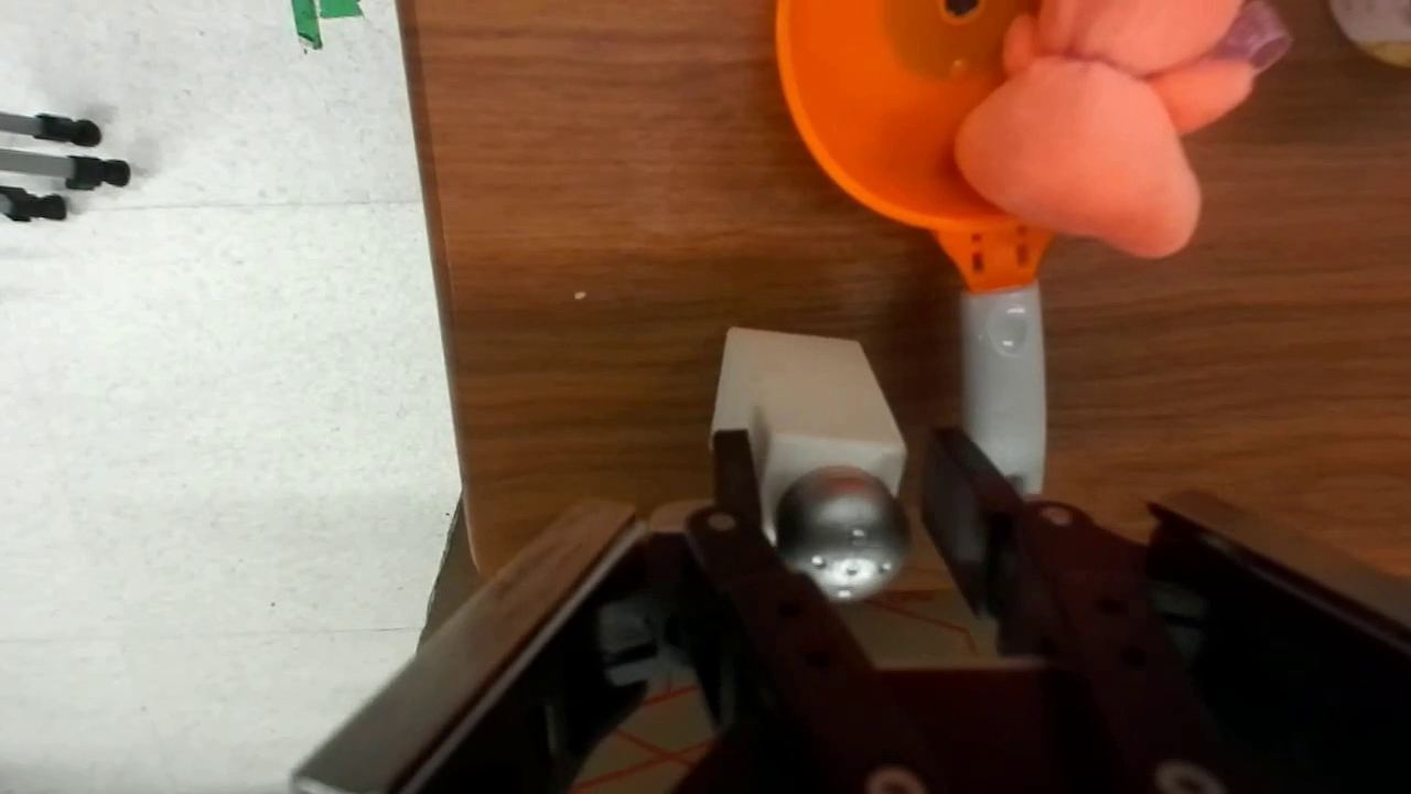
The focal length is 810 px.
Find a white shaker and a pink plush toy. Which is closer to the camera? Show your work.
White shaker: pixel (810, 385), depth ≈ 18.0 cm
Pink plush toy: pixel (1102, 154), depth ≈ 15.3 cm
Depths: 15.3 < 18.0
Closer: pink plush toy
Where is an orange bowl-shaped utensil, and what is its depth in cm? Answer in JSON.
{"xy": [860, 143], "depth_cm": 17.9}
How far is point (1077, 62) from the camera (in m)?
0.15
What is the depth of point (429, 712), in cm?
8.6
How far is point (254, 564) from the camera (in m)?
1.09
